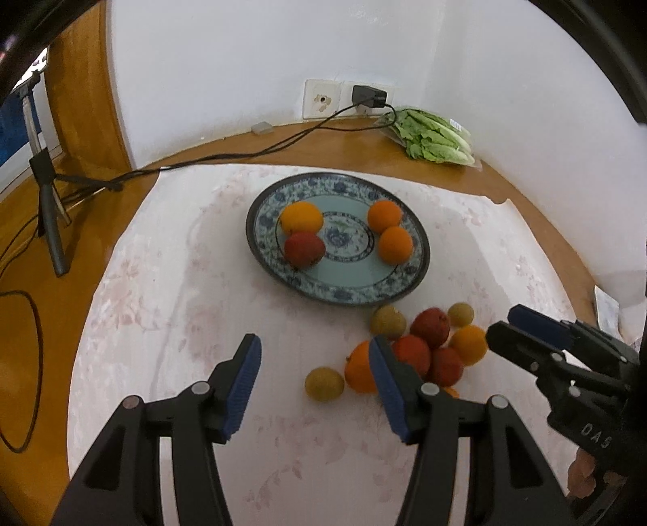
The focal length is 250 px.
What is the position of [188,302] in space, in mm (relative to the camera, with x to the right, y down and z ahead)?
(-100, 20, 180)

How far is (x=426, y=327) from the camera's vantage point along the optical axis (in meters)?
0.17

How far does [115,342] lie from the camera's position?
0.15m

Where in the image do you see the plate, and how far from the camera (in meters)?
(343, 273), 0.211 meters

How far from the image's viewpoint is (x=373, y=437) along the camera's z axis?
0.14 m

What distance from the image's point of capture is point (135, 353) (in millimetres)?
148

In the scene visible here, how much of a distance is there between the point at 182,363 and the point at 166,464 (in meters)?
0.08

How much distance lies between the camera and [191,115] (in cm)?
30.0

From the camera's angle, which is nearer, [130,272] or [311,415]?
[311,415]

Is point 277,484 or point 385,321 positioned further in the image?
point 385,321

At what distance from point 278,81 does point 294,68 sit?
1.65 inches

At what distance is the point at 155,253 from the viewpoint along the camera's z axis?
0.667ft

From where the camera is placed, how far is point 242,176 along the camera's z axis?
28.7cm

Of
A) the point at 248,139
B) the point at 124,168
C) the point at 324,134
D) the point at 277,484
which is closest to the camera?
the point at 277,484

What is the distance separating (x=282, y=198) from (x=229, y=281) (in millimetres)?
109

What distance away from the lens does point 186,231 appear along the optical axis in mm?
224

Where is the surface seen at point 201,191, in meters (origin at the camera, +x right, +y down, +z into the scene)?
(-0.134, -0.102, 0.263)

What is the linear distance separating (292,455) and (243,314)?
0.11m
